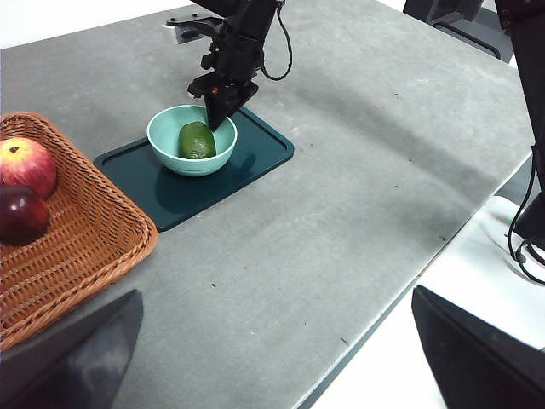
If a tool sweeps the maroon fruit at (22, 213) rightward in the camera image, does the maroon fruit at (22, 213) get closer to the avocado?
Yes
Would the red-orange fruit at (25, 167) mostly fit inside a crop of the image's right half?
No
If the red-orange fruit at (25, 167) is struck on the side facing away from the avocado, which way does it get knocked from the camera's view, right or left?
Right
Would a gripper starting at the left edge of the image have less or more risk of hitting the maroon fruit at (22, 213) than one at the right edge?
More
